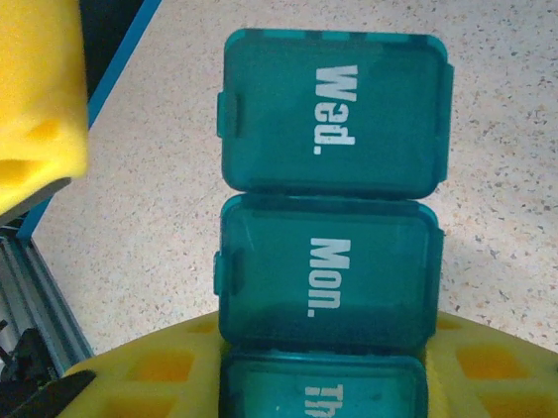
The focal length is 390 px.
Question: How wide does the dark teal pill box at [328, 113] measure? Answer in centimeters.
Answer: My estimate is 2.8 cm.

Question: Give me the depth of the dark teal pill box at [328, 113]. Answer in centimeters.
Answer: Depth: 6.6 cm.

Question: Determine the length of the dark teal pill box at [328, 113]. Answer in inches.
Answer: Best guess, 1.6 in.

